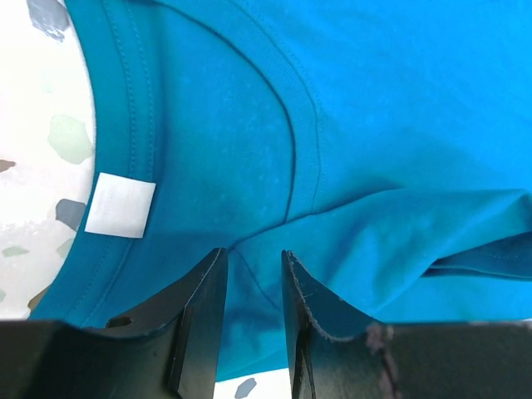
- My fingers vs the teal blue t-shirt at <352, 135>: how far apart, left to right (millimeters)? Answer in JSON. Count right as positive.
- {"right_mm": 56}
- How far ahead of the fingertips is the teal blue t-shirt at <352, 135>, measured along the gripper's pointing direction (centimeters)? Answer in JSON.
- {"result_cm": 7.6}
